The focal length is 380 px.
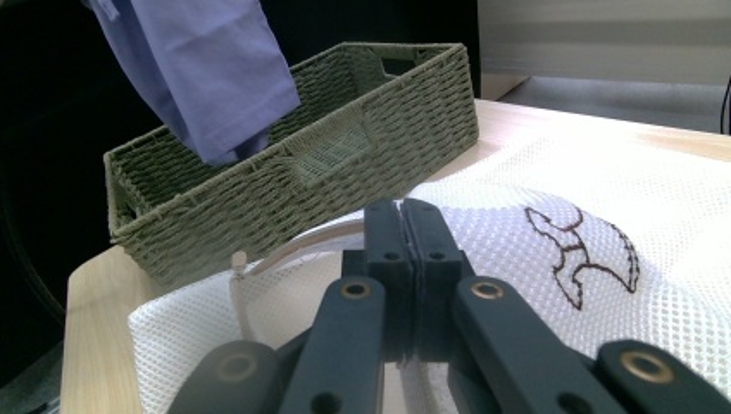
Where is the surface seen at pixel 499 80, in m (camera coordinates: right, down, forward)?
(0.602, -0.566, 1.676)

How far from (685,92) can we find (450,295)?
1.62 metres

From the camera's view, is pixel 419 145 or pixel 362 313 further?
pixel 419 145

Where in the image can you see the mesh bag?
(656,207)

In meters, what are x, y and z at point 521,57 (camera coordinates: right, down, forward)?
(0.641, -0.608, 1.525)

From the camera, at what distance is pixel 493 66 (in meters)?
1.65

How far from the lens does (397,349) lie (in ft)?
0.27

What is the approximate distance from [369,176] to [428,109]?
0.321ft

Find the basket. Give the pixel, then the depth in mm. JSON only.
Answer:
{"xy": [293, 173], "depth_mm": 340}

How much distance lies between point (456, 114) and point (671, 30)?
113.2 centimetres

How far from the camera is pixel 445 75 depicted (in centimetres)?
40.0

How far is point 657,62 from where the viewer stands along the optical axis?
1.17 m

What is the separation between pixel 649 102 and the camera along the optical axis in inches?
52.39

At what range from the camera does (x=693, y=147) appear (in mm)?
336

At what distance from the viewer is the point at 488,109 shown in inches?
20.51

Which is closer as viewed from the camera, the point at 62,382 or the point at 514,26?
the point at 62,382

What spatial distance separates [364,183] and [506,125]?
218 mm

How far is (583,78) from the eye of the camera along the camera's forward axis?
1382 mm

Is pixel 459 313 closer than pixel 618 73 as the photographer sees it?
Yes
